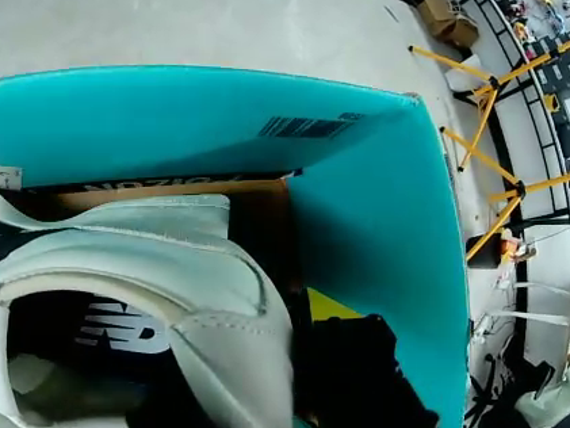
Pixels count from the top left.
Looking through the camera, the shoebox at [171, 122] is about 0.096 m away.
In camera coordinates, point [202, 20] has a depth of 1.059 m.
Between point [145, 167] and point [144, 188], the lens is nearest to point [145, 167].
For point [351, 248] versus point [218, 117], closer to the camera is point [218, 117].
Between point [466, 251] and point [494, 155], the more distant from the lens is point [494, 155].
